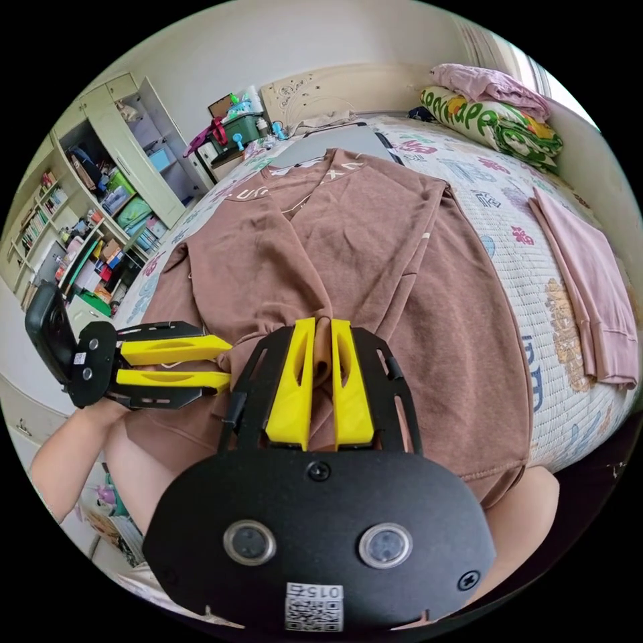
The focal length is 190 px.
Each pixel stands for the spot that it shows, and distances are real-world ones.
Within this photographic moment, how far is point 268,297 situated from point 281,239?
0.11m

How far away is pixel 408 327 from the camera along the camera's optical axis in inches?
7.54

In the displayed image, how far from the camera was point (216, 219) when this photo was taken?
0.47 metres

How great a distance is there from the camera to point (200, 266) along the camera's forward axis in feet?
1.16

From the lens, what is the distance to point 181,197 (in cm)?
239.8

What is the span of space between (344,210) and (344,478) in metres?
0.37

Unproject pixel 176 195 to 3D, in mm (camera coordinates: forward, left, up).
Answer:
(2284, 2503, 2344)

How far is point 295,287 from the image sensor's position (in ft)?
0.80

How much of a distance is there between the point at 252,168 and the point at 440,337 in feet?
4.17

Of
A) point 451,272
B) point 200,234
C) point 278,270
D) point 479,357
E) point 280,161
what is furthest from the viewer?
point 280,161

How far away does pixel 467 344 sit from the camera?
0.17m

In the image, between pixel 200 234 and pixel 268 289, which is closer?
pixel 268 289

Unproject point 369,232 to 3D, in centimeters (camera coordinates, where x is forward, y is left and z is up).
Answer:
(26.1, -8.1, 14.5)

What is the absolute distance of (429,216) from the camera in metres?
0.23

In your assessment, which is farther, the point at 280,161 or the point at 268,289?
the point at 280,161

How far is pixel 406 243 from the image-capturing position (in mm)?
216

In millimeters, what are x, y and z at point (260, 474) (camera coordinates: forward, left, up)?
(43, 16, -42)

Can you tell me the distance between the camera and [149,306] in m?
0.41

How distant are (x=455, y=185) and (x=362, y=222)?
1.107 ft

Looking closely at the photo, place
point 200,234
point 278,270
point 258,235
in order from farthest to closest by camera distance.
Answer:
point 200,234 > point 258,235 > point 278,270

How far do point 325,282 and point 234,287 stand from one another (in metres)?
0.15

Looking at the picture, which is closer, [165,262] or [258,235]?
[258,235]

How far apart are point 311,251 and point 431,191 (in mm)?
266
